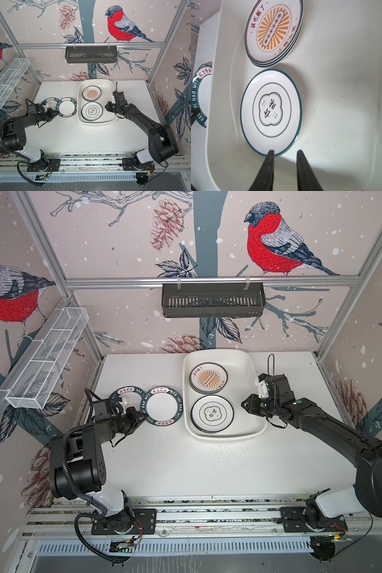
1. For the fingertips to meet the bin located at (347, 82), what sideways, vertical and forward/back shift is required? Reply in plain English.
Looks like 109 millimetres right, 21 millimetres up and 108 millimetres forward.
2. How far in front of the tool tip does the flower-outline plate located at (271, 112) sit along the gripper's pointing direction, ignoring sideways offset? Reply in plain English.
It's 144 millimetres.
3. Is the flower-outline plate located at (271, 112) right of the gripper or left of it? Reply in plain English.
Confirmed: left.
